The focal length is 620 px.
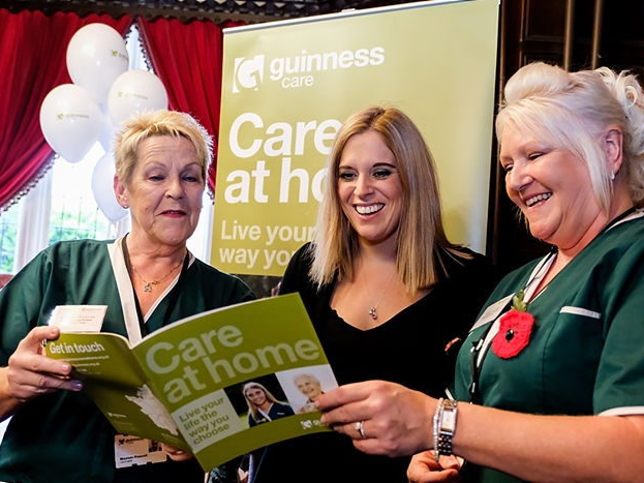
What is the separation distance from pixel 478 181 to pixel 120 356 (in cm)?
152

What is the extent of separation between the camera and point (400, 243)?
1746mm

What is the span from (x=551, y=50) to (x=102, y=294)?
2250mm

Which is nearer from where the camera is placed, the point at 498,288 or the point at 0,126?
the point at 498,288

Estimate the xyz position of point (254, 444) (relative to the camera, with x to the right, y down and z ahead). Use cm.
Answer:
(-12, 35, 108)

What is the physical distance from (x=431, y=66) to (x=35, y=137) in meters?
4.01

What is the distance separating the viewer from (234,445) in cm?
109

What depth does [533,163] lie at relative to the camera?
118 centimetres

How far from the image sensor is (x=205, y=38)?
5.25 metres

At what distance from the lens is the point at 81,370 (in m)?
1.23

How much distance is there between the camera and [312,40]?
99.1 inches

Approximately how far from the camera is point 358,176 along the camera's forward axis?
5.77ft

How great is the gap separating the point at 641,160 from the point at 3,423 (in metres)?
2.13

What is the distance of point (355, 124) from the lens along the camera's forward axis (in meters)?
1.78

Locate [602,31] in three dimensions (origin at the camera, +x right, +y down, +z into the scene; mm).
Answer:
(1181, -884, 2599)

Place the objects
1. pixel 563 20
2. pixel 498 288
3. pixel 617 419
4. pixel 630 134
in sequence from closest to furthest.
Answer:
1. pixel 617 419
2. pixel 630 134
3. pixel 498 288
4. pixel 563 20

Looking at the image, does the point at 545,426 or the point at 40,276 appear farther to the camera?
the point at 40,276

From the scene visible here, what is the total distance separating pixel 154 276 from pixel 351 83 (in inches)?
47.9

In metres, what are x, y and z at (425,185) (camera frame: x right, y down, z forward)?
(0.29, -0.16, 1.74)

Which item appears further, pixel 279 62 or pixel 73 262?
pixel 279 62

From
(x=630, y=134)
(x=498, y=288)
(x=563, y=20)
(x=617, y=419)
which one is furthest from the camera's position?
(x=563, y=20)

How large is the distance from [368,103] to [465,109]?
0.38 m

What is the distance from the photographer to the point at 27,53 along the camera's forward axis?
17.0 feet
